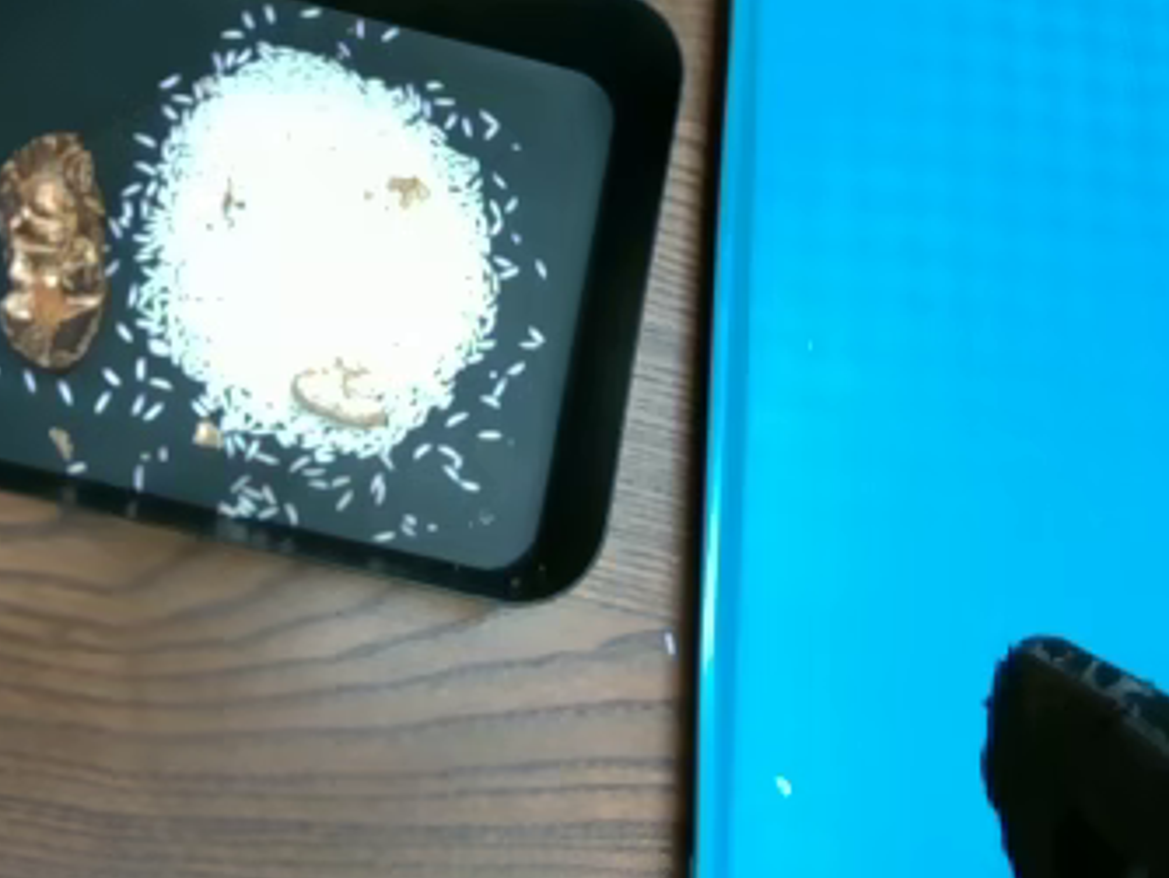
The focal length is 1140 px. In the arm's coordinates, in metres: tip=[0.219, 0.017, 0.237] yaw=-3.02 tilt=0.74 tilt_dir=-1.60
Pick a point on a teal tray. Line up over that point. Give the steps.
Teal tray: at (1135, 334)
Spot straight below the gripper: (325, 619)
Gap right in the image ≈ 0.271 m
Gap up in the image ≈ 0.095 m
Image right, in the arm's axes = (cos(yaw), sin(yaw)) = (cos(-3.02), sin(-3.02)) = (-0.993, -0.121)
Image up, in the arm's axes = (-sin(yaw), cos(yaw)) = (0.121, -0.993)
Move = gap right * image right + gap up * image up = 0.271 * (-0.993, -0.121) + 0.095 * (0.121, -0.993) = (-0.258, -0.127) m
Target = tip + move = (0.219, 0.017) + (-0.258, -0.127) = (-0.039, -0.110) m
Distance to move = sqrt((-0.258)^2 + (-0.127)^2) = 0.288 m
Lined up before the move (within 0.02 m)? 0.288 >= 0.02, so no
